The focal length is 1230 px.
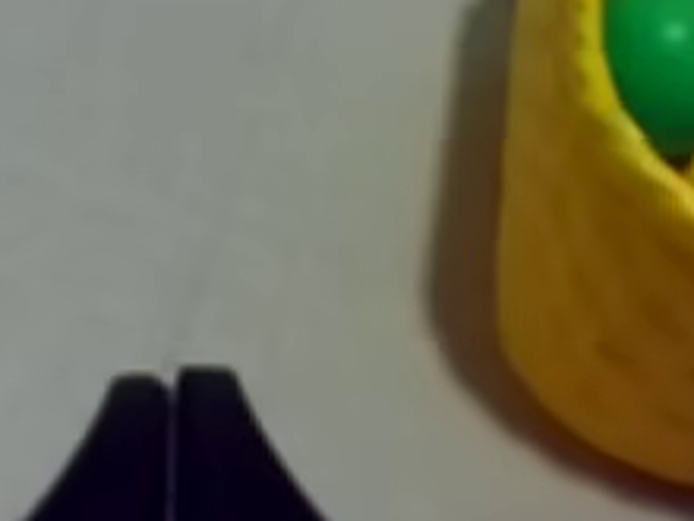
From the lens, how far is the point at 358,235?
37.1 centimetres

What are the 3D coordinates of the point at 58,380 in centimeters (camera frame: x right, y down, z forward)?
(-7.3, 3.1, 30.5)

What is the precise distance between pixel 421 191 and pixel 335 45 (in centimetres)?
6.5

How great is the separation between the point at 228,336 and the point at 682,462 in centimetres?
13.2

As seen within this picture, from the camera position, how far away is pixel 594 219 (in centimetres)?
29.0

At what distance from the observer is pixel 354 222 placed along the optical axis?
37.3cm

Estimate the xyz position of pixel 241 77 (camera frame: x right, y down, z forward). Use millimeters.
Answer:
(-34, -59, 394)

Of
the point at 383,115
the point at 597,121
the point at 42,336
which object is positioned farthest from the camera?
the point at 383,115

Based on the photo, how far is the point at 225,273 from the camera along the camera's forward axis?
13.54 inches

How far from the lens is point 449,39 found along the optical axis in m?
0.442

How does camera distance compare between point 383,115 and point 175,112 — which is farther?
point 383,115

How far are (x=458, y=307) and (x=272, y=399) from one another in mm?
71

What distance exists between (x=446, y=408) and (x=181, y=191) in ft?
0.325

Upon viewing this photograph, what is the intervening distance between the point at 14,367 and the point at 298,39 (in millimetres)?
166

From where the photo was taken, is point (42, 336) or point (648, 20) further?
point (648, 20)

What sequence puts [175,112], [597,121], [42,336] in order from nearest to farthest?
[597,121], [42,336], [175,112]

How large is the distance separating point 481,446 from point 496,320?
46 millimetres

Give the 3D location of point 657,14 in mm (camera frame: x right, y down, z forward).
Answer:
(106, -81, 400)

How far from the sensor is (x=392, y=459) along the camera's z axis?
1.073 ft

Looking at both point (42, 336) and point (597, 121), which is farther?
point (42, 336)

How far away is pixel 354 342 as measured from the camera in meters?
0.346

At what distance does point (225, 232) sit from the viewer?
0.353 metres

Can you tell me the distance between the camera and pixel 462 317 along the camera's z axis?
0.365 m
